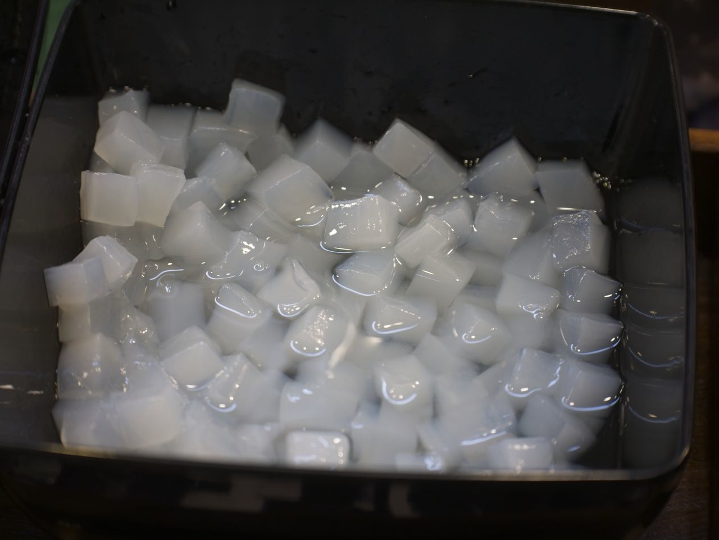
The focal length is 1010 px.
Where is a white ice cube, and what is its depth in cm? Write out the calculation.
Pixel: (505, 171)
Edge pixels: (469, 182), (536, 162)
Size in the image = √((536 − 469)² + (182 − 162)²) = 70 px
Real size ≈ 2.0 cm
Depth = focal length × real size ÷ size in the image = 1010 × 2.0 ÷ 70 = 28.9 cm
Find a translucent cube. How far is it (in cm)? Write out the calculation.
Pixel: (292, 193)
Edge pixels: (259, 174), (326, 211)
Size in the image = √((326 − 259)² + (211 − 174)²) = 77 px
Real size ≈ 2.1 cm
Depth = focal length × real size ÷ size in the image = 1010 × 2.1 ÷ 77 = 27.5 cm
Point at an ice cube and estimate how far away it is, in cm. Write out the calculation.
Pixel: (360, 224)
Edge pixels: (324, 232), (397, 216)
Size in the image = √((397 − 324)² + (232 − 216)²) = 75 px
Real size ≈ 2.0 cm
Depth = focal length × real size ÷ size in the image = 1010 × 2.0 ÷ 75 = 26.9 cm
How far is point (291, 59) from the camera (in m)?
0.276
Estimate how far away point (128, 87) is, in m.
0.282
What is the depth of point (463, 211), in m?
0.273
